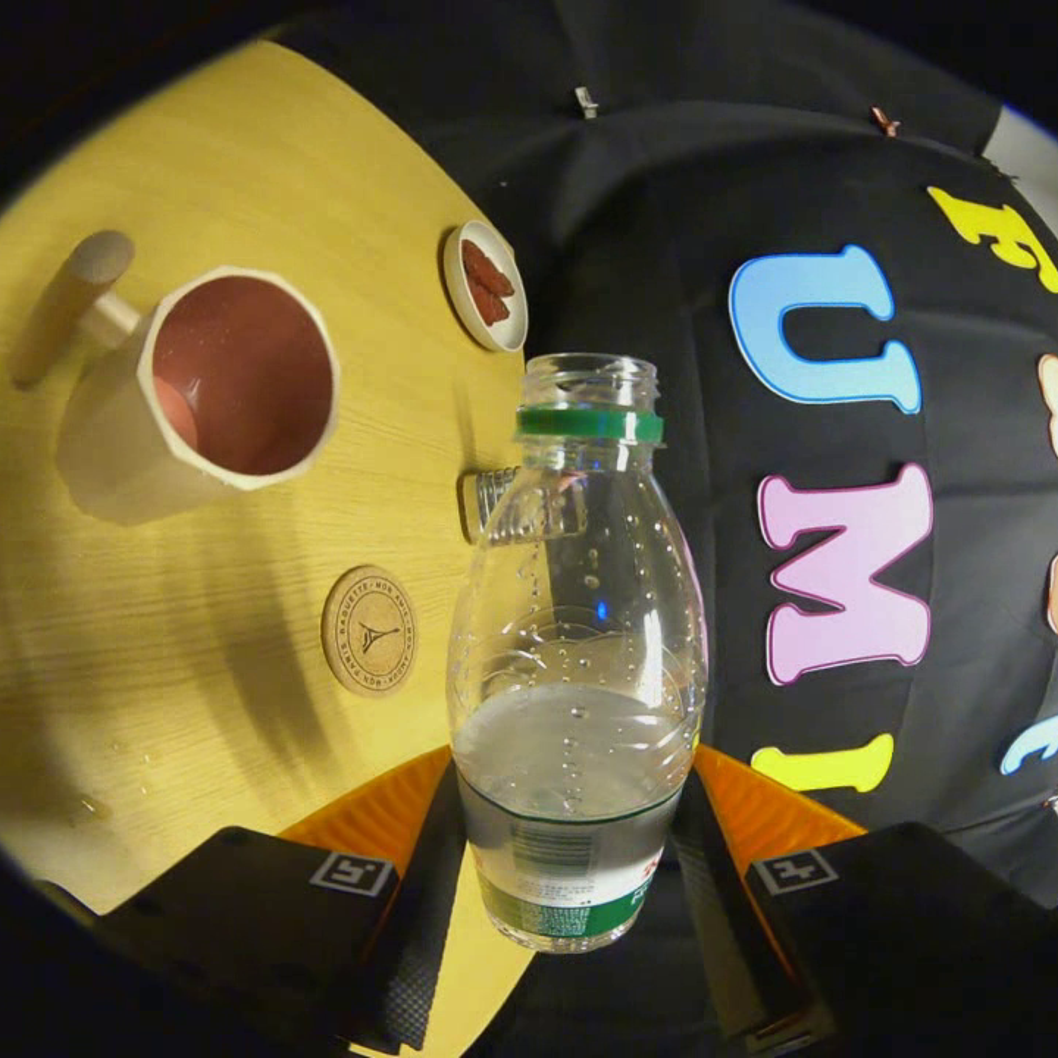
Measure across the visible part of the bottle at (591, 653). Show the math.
Physical size ≈ 5.7 cm
Opposite edges: (448, 653), (706, 653)
Size in the image = 706 - 448 = 258 px
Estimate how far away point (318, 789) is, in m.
0.203
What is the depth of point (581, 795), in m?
0.091
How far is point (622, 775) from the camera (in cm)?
9.2
